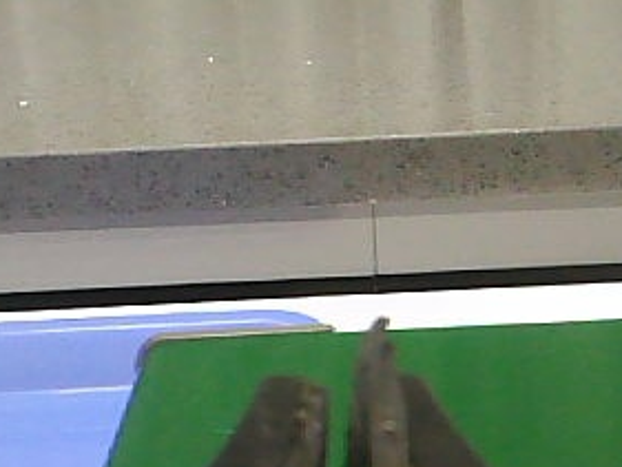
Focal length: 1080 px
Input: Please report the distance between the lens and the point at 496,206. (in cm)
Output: Close to 61.9 cm.
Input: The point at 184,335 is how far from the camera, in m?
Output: 0.445 m from the camera.
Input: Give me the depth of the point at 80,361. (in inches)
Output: Its depth is about 21.5 in.
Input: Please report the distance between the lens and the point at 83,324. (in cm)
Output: It's roughly 54.9 cm from the lens.
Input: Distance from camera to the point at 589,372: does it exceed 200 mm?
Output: yes
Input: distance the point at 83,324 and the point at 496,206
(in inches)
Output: approx 9.4 in
